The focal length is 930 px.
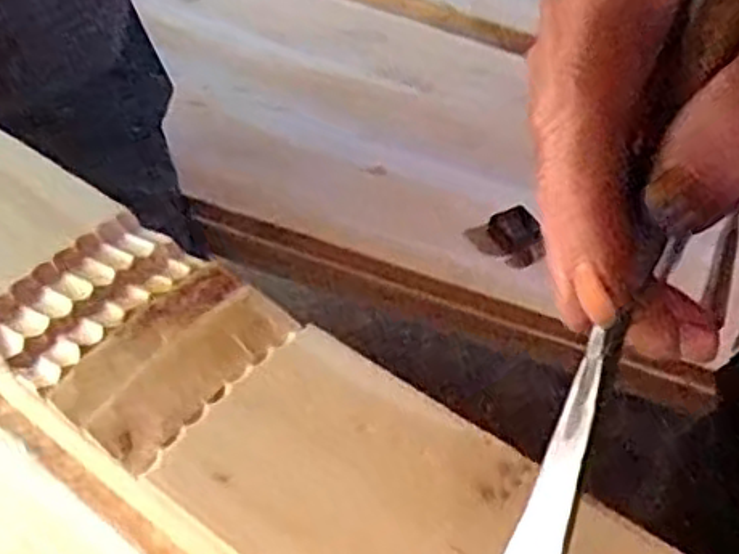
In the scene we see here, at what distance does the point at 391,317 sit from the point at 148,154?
1.162 feet

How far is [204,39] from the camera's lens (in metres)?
1.31

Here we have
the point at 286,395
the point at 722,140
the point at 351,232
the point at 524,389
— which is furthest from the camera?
the point at 351,232

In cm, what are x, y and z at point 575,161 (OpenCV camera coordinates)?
(4.6, -2.6, 20.2)

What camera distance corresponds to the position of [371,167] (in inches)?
46.24

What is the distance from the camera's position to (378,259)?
108.3 cm

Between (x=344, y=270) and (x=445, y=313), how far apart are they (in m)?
0.13

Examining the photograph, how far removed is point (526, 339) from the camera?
99.5cm

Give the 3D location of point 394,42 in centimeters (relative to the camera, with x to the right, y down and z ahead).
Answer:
(3.8, -35.2, 137.2)

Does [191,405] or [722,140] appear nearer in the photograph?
[722,140]

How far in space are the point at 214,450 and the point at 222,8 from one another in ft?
4.00

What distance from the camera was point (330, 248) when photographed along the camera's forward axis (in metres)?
1.09

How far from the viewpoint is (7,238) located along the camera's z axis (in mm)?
355

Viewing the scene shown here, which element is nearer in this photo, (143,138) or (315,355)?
(315,355)

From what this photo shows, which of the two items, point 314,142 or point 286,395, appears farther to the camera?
point 314,142

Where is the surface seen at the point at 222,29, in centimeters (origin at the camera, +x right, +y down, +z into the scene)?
(-20.8, -35.5, 133.7)

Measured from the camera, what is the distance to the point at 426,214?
1122 mm

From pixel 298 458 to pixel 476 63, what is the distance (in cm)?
113.7

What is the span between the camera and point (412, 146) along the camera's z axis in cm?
120.6

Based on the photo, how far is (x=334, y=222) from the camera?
1118 millimetres

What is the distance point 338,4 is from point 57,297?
3.896ft

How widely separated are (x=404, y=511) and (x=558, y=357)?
0.75 m

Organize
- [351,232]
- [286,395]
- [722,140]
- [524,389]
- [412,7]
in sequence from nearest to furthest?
[722,140]
[286,395]
[524,389]
[351,232]
[412,7]
